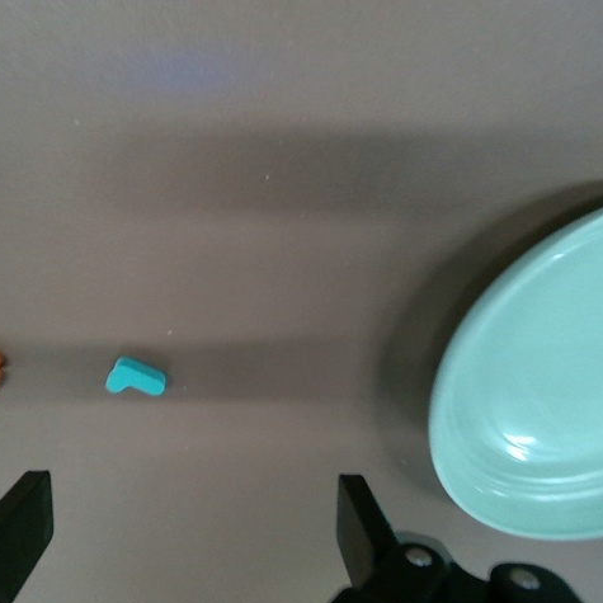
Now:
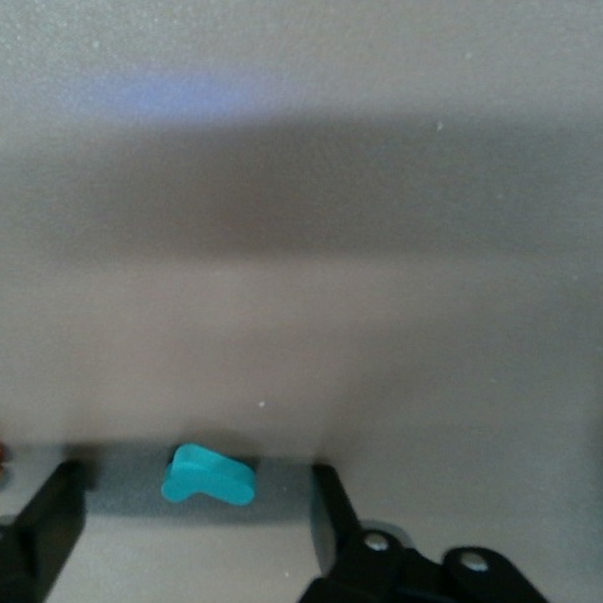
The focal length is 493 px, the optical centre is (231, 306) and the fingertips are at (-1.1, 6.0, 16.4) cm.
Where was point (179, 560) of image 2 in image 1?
[116, 433]
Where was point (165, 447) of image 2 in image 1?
[110, 358]
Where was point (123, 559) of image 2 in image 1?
[79, 432]
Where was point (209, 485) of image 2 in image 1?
[136, 382]
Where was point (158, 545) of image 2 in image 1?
[102, 423]
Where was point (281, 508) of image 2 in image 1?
[182, 398]
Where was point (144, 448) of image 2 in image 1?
[96, 357]
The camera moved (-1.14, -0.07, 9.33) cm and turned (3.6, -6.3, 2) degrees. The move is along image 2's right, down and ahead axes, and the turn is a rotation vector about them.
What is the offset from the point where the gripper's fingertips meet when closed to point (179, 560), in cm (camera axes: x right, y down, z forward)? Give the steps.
Match in image 1: (116, 433)
Lens distortion: small
Corrected for the turn = (116, 433) rotated by (-3.6, 6.3, -2) degrees = (175, 467)
Parallax in y = 467 - 560 = -93 px
Pixels from centre = 467 - 306 = 161 px
Depth = (focal length · move down - pixels from centre · move ahead) / parallax = (493 · (-0.07) - 161 · 9.33) / (-93) = (-34.51 - 1502.13) / (-93) = -1536.64 / (-93) = 16.5 cm
Right of the camera = (x - centre x) · depth / focal length = (179 - 231) · 16.5 / 493 = -1.7 cm
Down from the camera = (y - centre y) · depth / focal length = (560 - 306) · 16.5 / 493 = 8.5 cm
From the fingertips = (right, down, depth) - fingertips = (-1.7, 8.5, 16.5) - (-1.1, 6.0, 16.4) = (-0.6, 2.5, 0.1) cm
Between the fingers? no
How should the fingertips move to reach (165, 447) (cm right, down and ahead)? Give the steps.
Match in image 1: (110, 358)
Lens distortion: small
Corrected for the turn = (110, 358) rotated by (-3.6, 6.3, -2) degrees = (168, 391)
Parallax in y = 391 - 447 = -56 px
Pixels from centre = 391 - 306 = 85 px
Depth = (focal length · move down - pixels from centre · move ahead) / parallax = (493 · (-0.07) - 85 · 9.33) / (-56) = (-34.51 - 793.05) / (-56) = -827.56 / (-56) = 14.8 cm
Right of the camera = (x - centre x) · depth / focal length = (165 - 231) · 14.8 / 493 = -2.0 cm
Down from the camera = (y - centre y) · depth / focal length = (447 - 306) · 14.8 / 493 = 4.2 cm
From the fingertips = (right, down, depth) - fingertips = (-2.0, 4.2, 14.8) - (-1.1, 6.0, 16.4) = (-0.9, -1.8, -1.6) cm
Between the fingers? no
